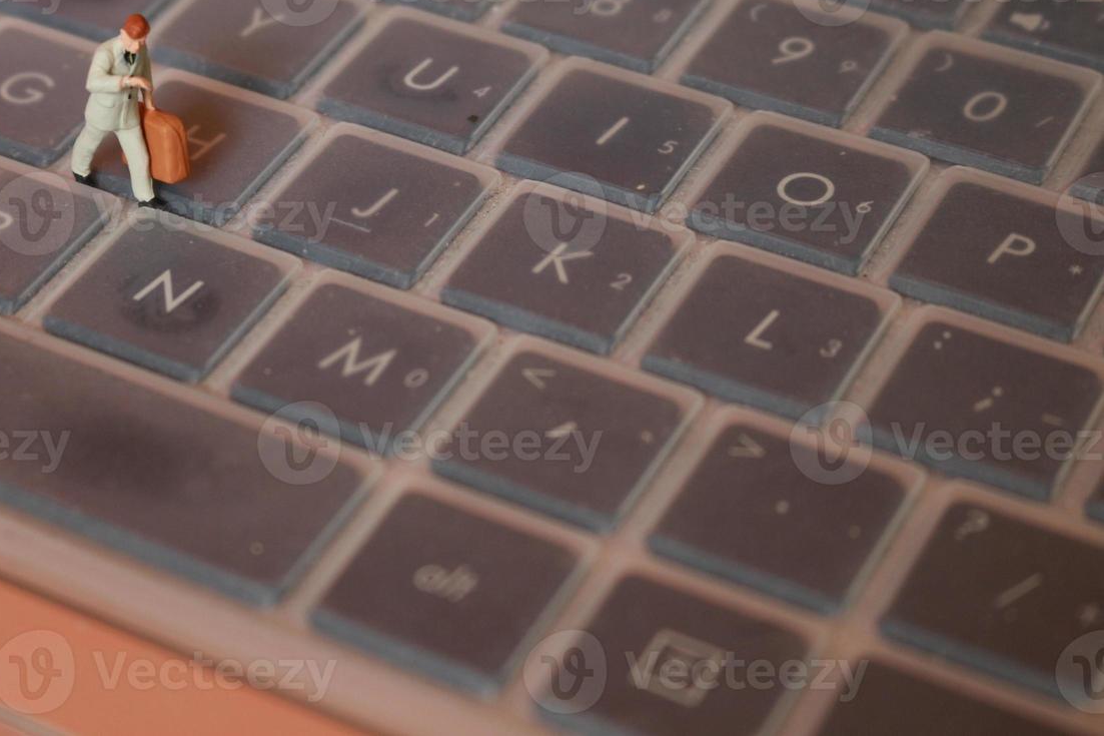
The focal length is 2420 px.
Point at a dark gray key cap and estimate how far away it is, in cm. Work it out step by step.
Pixel: (445, 591)
Edges: (321, 600), (566, 582)
Size in the image = sqrt((566 - 321)^2 + (600 - 582)^2) = 246 px
Real size ≈ 2.0 cm
Distance from the camera = focal length * real size / size in the image = 2420 * 2.0 / 246 = 19.7 cm
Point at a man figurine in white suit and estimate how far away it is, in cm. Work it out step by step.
Pixel: (118, 106)
Edges: (129, 17), (135, 199)
Size in the image = sqrt((135 - 129)^2 + (199 - 17)^2) = 182 px
Real size ≈ 1.7 cm
Distance from the camera = focal length * real size / size in the image = 2420 * 1.7 / 182 = 22.6 cm
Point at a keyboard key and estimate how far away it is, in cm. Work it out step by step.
Pixel: (566, 437)
Edges: (436, 457), (696, 407)
Size in the image = sqrt((696 - 436)^2 + (457 - 407)^2) = 265 px
Real size ≈ 2.2 cm
Distance from the camera = focal length * real size / size in the image = 2420 * 2.2 / 265 = 20.1 cm
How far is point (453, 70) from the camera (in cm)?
23.5
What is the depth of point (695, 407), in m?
0.204
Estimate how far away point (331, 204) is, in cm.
22.2
